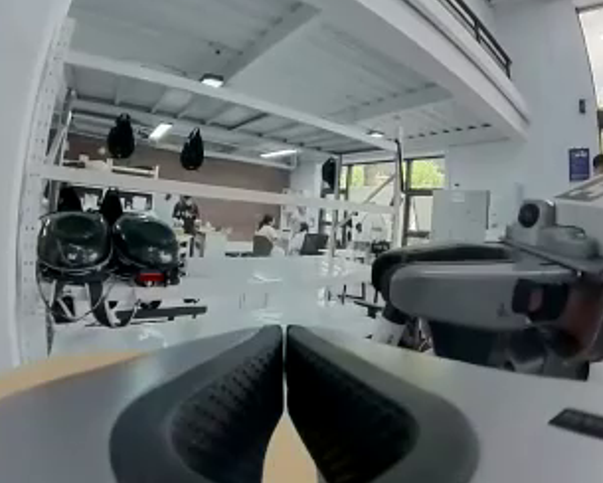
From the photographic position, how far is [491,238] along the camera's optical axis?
4.072 m

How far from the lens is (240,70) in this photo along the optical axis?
2.467 m

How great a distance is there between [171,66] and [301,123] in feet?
7.456

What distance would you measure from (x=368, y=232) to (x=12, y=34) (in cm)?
619.9

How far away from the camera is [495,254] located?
206 mm

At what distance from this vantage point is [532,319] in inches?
6.22

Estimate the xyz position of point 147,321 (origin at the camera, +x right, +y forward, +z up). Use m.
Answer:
(-0.953, 1.767, -0.537)

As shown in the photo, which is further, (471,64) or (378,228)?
(378,228)

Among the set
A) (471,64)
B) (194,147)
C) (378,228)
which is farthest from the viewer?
(378,228)

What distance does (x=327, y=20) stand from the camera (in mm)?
1746

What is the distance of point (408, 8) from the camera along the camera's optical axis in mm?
1648

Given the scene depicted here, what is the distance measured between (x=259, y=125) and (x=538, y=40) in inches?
186.50

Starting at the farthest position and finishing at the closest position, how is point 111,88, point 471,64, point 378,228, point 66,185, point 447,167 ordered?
1. point 378,228
2. point 447,167
3. point 471,64
4. point 66,185
5. point 111,88

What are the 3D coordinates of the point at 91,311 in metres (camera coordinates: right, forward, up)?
(-0.711, 0.910, -0.273)

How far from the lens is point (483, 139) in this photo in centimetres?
412.2

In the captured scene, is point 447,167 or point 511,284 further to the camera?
point 447,167

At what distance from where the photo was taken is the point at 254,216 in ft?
20.826

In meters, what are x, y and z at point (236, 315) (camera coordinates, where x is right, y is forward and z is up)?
(-0.462, 2.152, -0.545)

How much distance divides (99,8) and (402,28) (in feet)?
7.810

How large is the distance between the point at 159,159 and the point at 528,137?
20.031 feet

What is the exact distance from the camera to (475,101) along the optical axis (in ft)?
8.767

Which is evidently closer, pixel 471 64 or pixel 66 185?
pixel 66 185

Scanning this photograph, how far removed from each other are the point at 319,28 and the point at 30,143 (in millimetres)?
2185
